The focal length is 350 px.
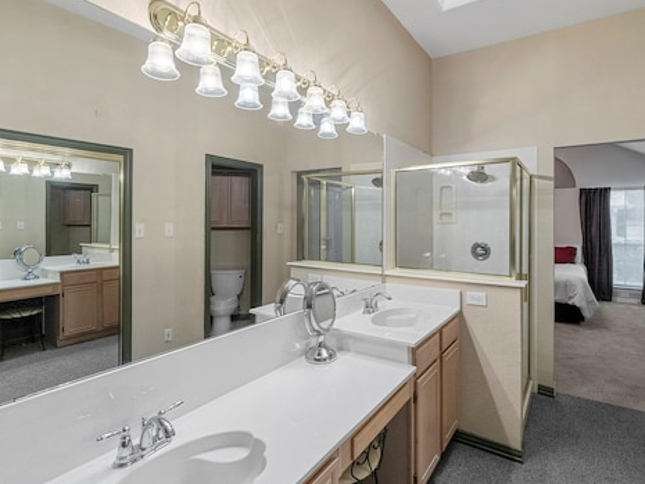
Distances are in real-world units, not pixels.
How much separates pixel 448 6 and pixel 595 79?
131 cm

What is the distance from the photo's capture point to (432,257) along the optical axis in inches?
118

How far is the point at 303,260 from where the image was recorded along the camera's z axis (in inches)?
74.6

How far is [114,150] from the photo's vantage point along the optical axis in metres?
1.20

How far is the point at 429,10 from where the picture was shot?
2521 millimetres

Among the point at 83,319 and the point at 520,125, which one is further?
the point at 520,125

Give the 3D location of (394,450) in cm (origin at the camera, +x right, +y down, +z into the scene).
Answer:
(36, 100, 171)

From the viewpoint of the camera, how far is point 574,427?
7.62ft

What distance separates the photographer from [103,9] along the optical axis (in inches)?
43.5

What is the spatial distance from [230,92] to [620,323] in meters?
5.61

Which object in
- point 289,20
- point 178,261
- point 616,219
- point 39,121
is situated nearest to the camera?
point 39,121

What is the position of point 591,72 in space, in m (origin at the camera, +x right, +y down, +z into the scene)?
(2.16, -1.35, 2.53)

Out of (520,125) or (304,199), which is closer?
(304,199)

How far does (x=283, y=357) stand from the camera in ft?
5.58

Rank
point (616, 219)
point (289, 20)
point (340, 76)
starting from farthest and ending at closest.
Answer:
point (616, 219)
point (340, 76)
point (289, 20)

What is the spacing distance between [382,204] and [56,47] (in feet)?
6.20

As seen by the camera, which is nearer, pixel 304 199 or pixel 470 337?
pixel 304 199

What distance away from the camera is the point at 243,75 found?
4.60 feet

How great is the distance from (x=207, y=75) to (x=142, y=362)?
102 cm

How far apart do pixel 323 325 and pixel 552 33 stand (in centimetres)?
302

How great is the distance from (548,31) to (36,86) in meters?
3.41

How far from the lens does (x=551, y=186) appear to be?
270 cm

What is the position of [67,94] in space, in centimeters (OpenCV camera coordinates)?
(-73, -43, 109)
